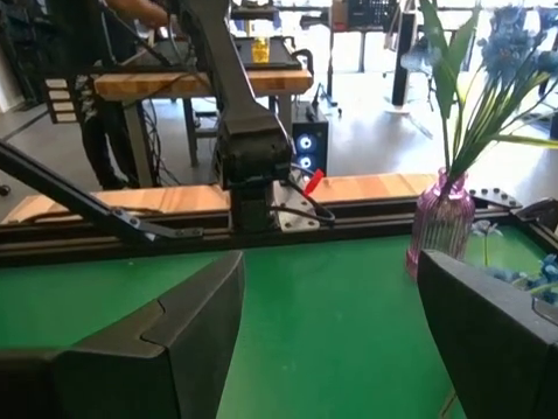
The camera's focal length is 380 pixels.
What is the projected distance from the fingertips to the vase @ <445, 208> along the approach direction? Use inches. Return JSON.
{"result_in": 10.6}

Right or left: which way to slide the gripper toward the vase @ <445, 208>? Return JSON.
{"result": "right"}

